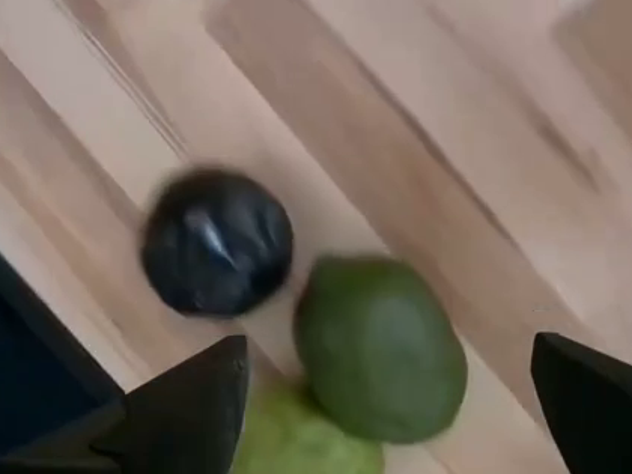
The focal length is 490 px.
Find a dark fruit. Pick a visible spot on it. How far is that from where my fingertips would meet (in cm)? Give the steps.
Where the fingertips would meet: pixel (398, 351), depth ~ 10.9 cm
Dark fruit: pixel (217, 244), depth ~ 18.7 cm
Forward = object depth - fingertip depth = 18.7 - 10.9 = 7.8 cm
Right of the fingertips ~ -6.2 cm
Down from the fingertips ~ -2.8 cm
Distance = sqrt(forward**2 + right**2 + down**2) = sqrt(7.8**2 + (-6.2)**2 + (-2.8)**2) = 10.3 cm
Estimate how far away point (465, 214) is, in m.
0.210
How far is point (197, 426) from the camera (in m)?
0.078
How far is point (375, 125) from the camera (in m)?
0.207
